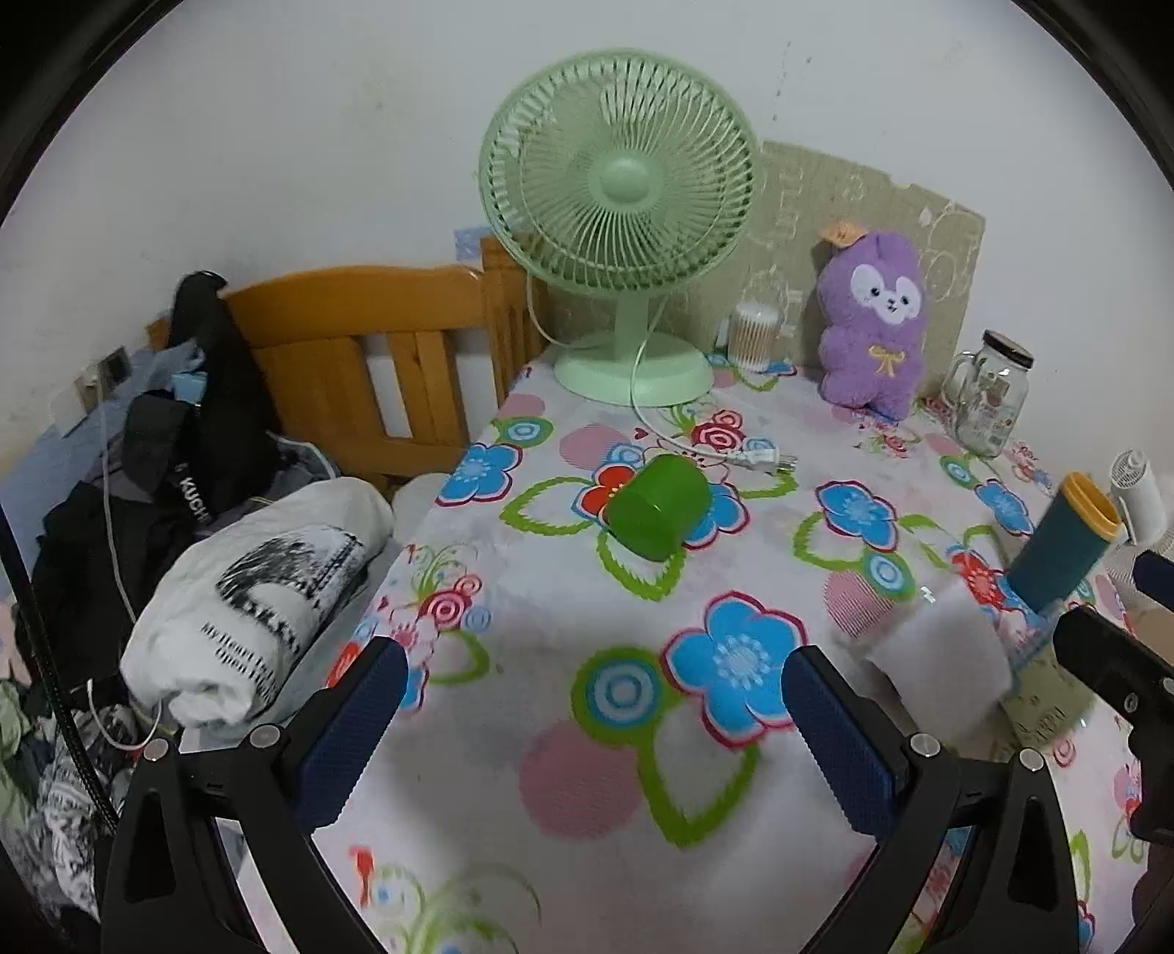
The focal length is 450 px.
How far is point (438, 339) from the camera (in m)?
0.558
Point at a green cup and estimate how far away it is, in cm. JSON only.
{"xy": [662, 505], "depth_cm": 25.6}
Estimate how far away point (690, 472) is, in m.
0.272
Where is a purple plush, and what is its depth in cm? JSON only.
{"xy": [870, 293], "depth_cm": 37.2}
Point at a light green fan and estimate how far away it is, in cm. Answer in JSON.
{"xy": [617, 164], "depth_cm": 24.2}
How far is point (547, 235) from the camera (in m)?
0.295
